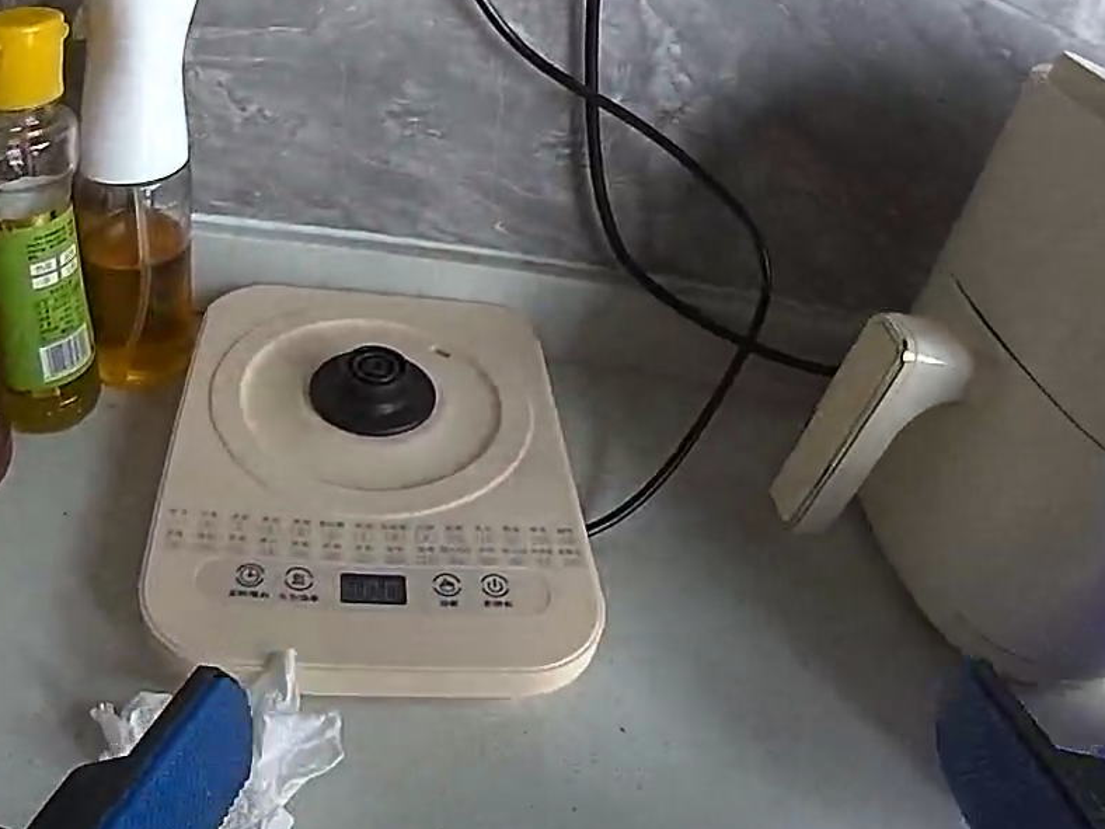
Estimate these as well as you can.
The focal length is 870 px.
Ignore everything else; how wide is the cream appliance @ <366, 486>, in meters? Answer in JSON.
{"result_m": 0.169}
Can you see whether the cream appliance @ <366, 486> or the white tissue @ <296, 745> is farther from the camera? Answer in JSON.
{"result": "cream appliance"}
Report the point-to-point distance between the cream appliance @ <366, 486> and the white tissue @ <296, 745>. [meters] Answer in JSON.
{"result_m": 0.117}
